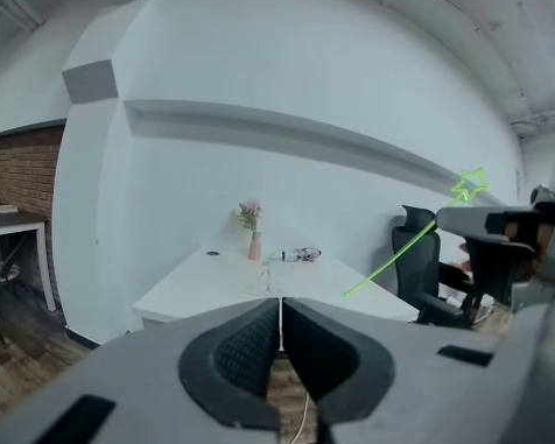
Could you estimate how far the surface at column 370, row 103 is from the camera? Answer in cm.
83.0cm

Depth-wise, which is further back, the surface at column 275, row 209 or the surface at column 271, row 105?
the surface at column 275, row 209

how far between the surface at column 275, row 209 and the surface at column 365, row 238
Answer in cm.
61.7cm

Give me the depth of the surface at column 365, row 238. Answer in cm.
107.3cm

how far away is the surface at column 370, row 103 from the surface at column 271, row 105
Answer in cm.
60.0cm

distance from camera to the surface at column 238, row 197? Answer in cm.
92.0cm

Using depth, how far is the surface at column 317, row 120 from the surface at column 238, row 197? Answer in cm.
57.6cm

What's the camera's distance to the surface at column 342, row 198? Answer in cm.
101.9cm

